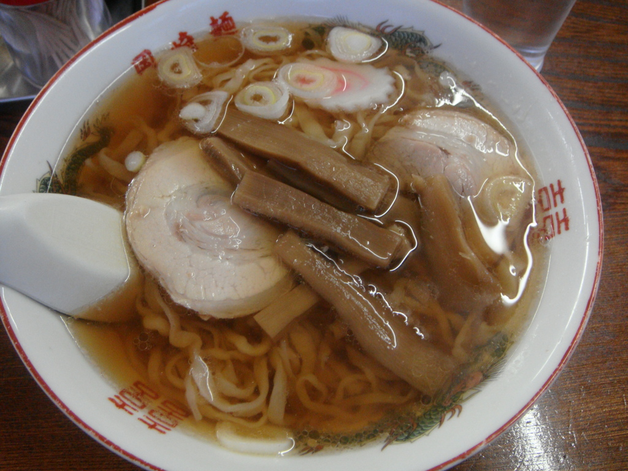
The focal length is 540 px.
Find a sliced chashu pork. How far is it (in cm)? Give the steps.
Position in the image: (200, 235)
Opposite edges: (145, 165), (258, 310)
Apparent size = sqrt((258 - 145)^2 + (310 - 165)^2) = 184 px
Real size: about 5.9 cm
Distance from the camera = focal length * real size / apparent size = 540 * 5.9 / 184 = 17.3 cm
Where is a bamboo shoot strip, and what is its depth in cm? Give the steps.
Position in the image: (369, 319)
Opposite edges: (280, 238), (443, 384)
Apparent size = sqrt((443 - 280)^2 + (384 - 238)^2) = 219 px
Real size: about 6.5 cm
Distance from the camera = focal length * real size / apparent size = 540 * 6.5 / 219 = 16.0 cm
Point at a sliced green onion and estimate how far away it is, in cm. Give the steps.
Position in the image: (351, 45)
Opposite edges: (327, 41), (381, 48)
Apparent size = sqrt((381 - 327)^2 + (48 - 41)^2) = 54 px
Real size: about 2.0 cm
Distance from the camera = focal length * real size / apparent size = 540 * 2.0 / 54 = 20.0 cm
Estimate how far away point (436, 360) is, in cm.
15.7
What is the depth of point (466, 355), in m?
0.164
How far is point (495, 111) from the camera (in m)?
0.191
